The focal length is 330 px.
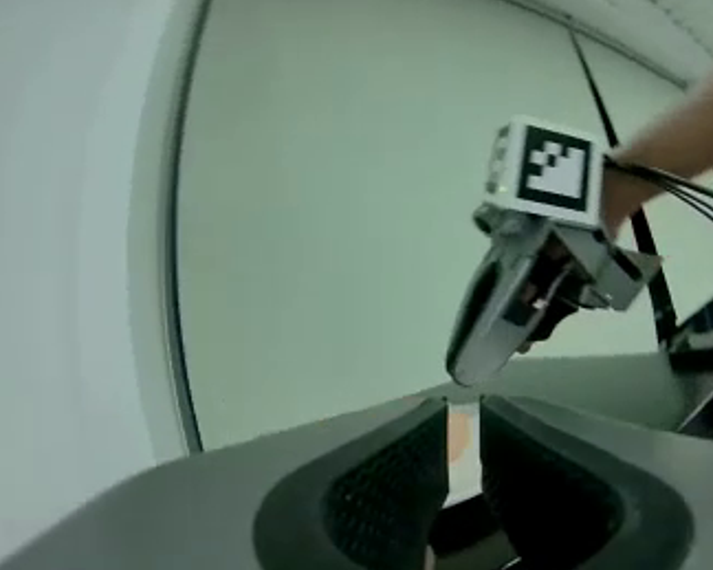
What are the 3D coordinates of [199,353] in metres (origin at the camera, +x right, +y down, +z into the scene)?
(-0.327, 0.142, 0.712)

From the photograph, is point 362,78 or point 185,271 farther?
point 362,78

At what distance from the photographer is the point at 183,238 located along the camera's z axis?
74.4 centimetres

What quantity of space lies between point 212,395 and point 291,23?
3.454 feet

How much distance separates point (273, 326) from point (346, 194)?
36.9 cm

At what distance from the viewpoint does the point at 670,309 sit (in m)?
1.145

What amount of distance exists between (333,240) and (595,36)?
7.179ft

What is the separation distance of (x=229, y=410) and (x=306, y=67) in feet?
2.987

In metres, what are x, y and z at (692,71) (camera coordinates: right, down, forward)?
(2.851, -1.899, 1.558)

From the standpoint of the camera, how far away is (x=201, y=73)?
2.663ft

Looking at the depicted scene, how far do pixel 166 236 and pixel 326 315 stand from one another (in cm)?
38.8

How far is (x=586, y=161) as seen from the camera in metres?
0.177

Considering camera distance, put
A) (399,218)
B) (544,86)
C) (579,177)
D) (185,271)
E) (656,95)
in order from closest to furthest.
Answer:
(579,177), (185,271), (399,218), (544,86), (656,95)

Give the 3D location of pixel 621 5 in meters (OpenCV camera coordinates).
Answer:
(1.581, -1.832, 1.218)

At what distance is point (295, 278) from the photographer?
2.606 feet

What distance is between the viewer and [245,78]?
842 millimetres

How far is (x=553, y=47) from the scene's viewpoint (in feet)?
4.165

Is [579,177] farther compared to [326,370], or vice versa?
[326,370]

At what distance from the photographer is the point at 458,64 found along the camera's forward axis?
41.57 inches

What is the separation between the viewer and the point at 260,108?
839 millimetres

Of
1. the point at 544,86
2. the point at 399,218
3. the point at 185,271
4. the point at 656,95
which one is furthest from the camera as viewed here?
the point at 656,95

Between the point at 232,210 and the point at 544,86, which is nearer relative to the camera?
the point at 232,210

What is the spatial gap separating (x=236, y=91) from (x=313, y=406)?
80.1 centimetres
